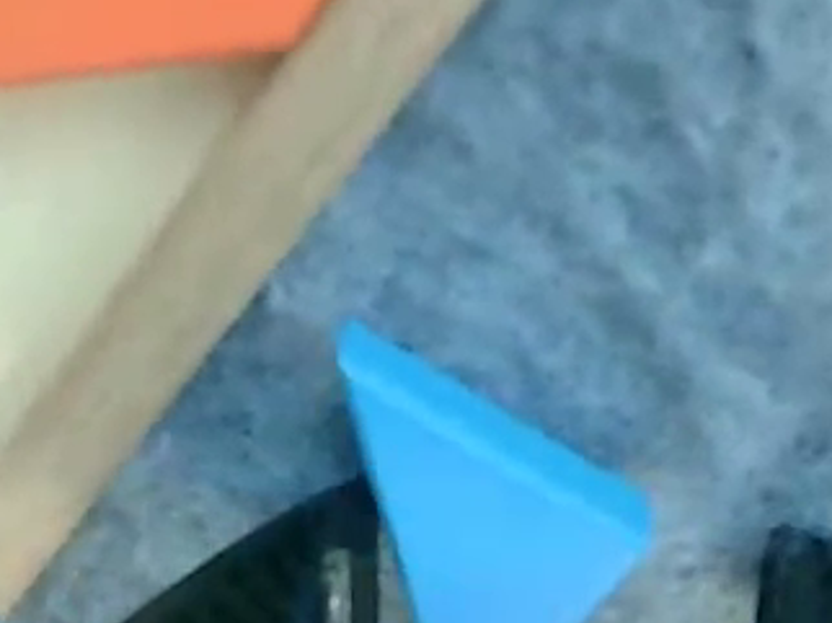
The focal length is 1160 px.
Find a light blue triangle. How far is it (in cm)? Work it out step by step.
Location: (489, 528)
Edge pixels: (394, 538), (605, 470)
Apparent size = √((605 - 394)² + (538 - 470)²) = 222 px
True size ≈ 2.1 cm
Distance from the camera = focal length × true size / apparent size = 1160 × 2.1 / 222 = 11.0 cm
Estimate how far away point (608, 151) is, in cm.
10.0
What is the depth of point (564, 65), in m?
0.098
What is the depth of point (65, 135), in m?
0.099
